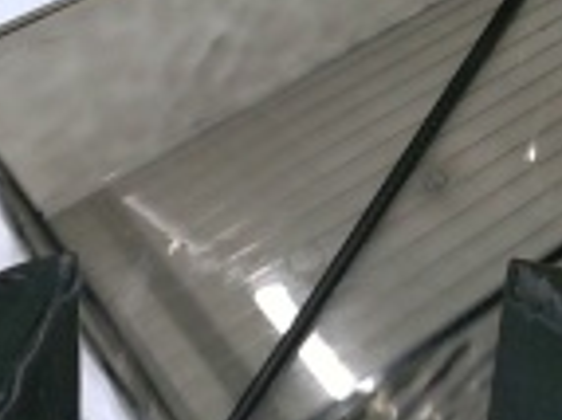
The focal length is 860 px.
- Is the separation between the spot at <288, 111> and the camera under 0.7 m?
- yes
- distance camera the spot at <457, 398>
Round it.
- 0.20 m
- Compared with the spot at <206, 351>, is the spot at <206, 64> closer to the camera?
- no
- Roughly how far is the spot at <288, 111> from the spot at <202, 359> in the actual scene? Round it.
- 0.11 m
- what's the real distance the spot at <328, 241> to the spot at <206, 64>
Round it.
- 0.08 m
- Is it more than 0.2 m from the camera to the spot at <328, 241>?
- yes
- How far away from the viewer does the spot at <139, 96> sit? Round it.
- 0.29 m
